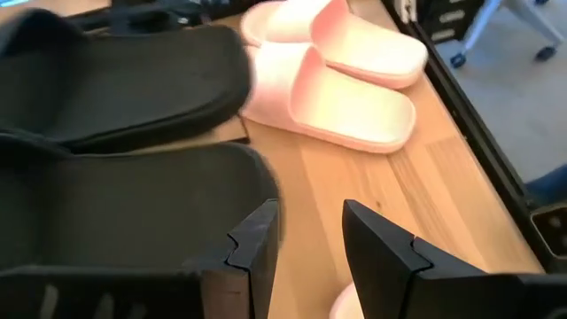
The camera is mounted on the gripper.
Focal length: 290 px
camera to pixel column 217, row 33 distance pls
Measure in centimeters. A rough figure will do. Around 19 cm.
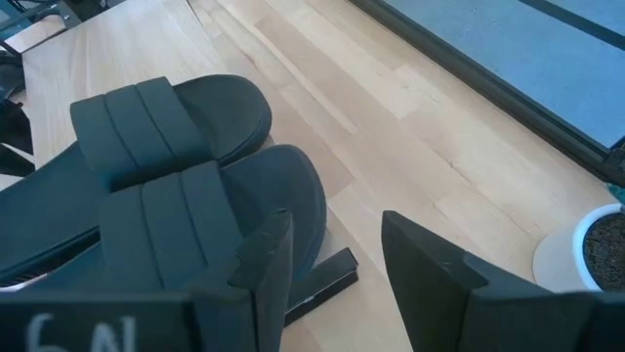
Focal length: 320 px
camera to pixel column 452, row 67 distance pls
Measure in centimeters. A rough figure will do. Around 43 cm.
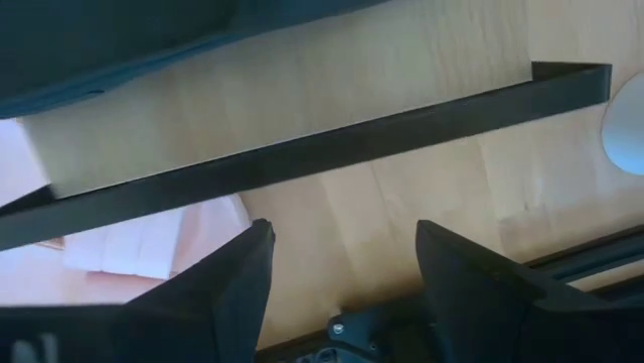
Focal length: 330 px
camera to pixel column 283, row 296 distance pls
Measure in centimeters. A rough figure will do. Around 32 cm.
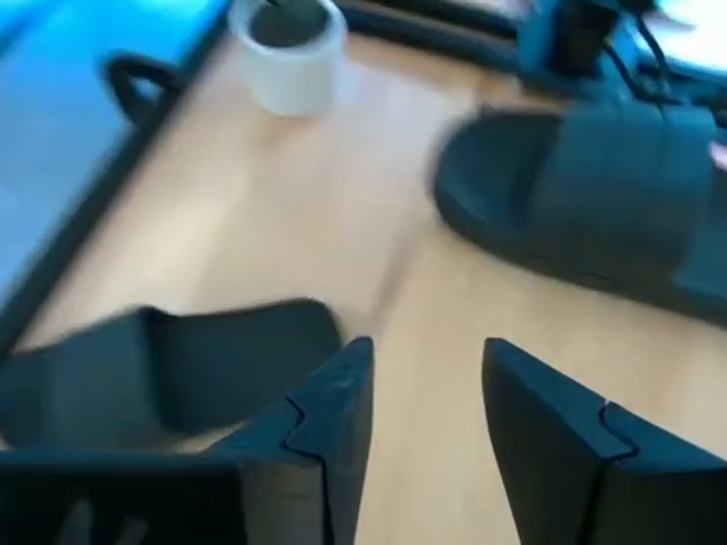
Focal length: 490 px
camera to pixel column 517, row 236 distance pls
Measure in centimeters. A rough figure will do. Around 25 cm.
